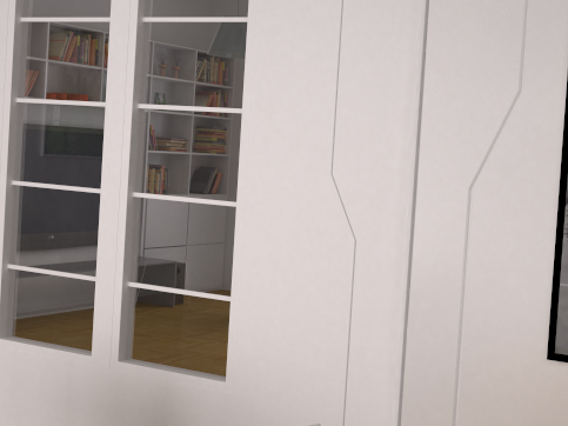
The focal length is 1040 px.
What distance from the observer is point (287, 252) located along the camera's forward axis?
4368mm

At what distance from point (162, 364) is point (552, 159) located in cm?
210

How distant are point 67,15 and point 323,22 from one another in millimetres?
1442

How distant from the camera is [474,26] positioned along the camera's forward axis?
12.2 feet

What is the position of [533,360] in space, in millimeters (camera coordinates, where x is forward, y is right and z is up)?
(3631, 880, -523)

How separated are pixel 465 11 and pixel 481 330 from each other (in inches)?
45.7

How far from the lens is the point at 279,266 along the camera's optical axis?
4.39 meters

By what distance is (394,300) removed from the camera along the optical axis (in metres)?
4.10

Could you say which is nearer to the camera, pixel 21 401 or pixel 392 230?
pixel 392 230

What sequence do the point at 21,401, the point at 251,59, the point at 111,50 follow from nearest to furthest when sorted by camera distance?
the point at 251,59, the point at 111,50, the point at 21,401

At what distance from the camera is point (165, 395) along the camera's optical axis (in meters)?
4.73

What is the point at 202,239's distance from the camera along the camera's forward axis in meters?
4.66

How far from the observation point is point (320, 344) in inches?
169

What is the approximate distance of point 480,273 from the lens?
3734 mm

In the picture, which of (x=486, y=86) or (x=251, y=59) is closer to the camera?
(x=486, y=86)

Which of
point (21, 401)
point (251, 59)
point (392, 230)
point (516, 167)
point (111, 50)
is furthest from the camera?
point (21, 401)

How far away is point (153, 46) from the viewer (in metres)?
4.78

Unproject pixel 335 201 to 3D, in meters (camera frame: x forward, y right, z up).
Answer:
(4.24, 0.21, 0.05)

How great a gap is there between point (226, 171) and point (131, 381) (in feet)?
3.52

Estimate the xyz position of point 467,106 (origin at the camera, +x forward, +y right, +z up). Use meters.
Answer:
(3.75, 0.67, 0.39)

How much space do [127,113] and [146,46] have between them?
0.32 m

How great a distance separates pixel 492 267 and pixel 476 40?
823 millimetres
